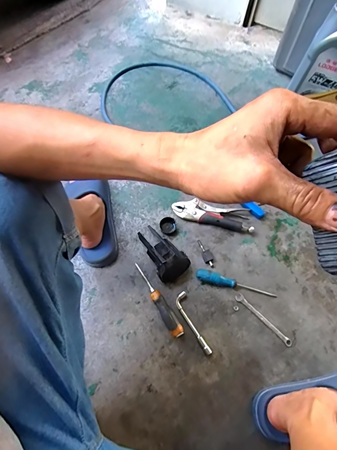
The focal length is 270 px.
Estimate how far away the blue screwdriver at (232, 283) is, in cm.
66.1
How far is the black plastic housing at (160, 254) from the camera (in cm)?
66.6
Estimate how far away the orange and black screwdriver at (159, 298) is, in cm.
64.0
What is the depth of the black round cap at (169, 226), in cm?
72.2
